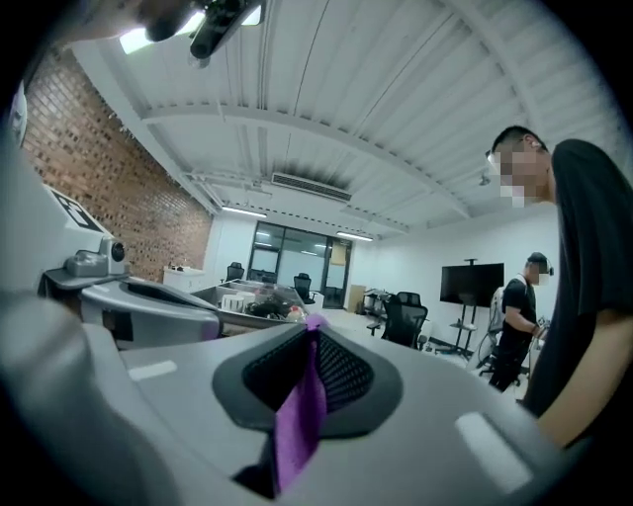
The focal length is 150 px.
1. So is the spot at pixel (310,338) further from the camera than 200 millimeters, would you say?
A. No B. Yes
A. No
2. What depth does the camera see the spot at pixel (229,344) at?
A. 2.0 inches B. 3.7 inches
A. 2.0 inches
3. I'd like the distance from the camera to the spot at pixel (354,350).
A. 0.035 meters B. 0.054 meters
B. 0.054 meters
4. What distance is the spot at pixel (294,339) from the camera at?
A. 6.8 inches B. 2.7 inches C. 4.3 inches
B. 2.7 inches
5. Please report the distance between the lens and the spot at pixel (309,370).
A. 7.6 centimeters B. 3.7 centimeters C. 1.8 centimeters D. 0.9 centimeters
A. 7.6 centimeters
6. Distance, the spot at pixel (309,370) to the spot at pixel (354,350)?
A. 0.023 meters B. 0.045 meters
B. 0.045 meters
